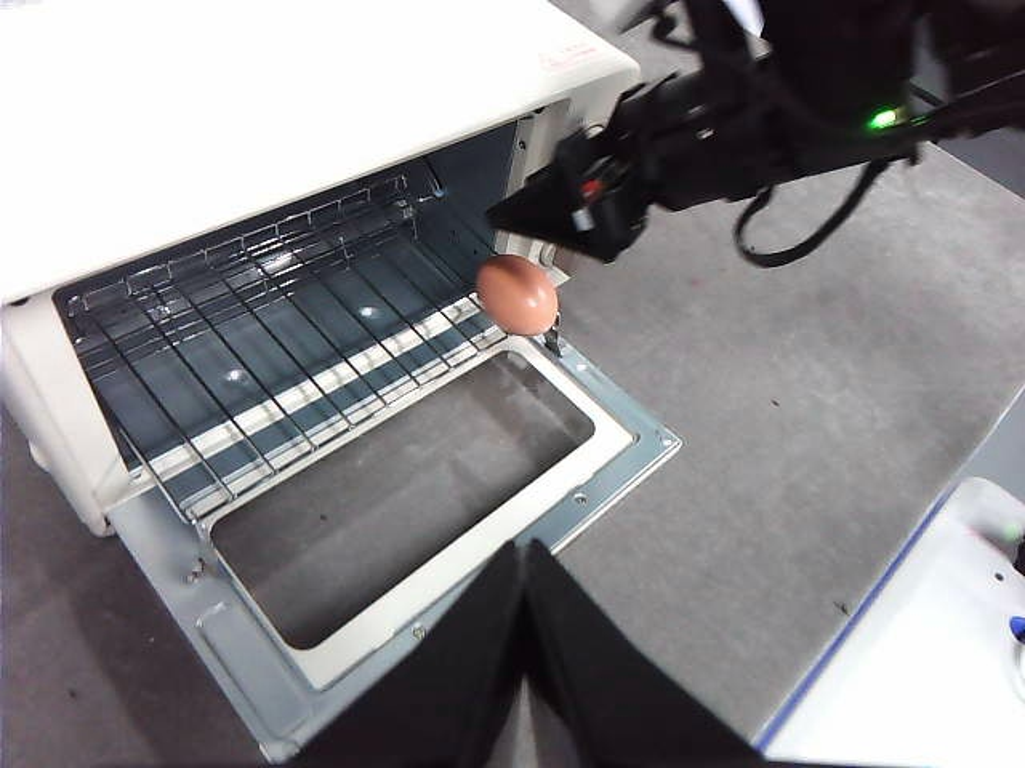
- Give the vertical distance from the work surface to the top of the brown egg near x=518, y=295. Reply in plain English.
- The top of the brown egg near x=518, y=295 is 12.5 centimetres above the work surface.
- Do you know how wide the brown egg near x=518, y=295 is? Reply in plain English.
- A gripper closing on the brown egg near x=518, y=295 needs an opening of about 4.8 centimetres.
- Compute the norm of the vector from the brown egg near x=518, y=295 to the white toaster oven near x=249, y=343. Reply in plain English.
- The brown egg near x=518, y=295 and the white toaster oven near x=249, y=343 sit about 18.2 centimetres from each other.
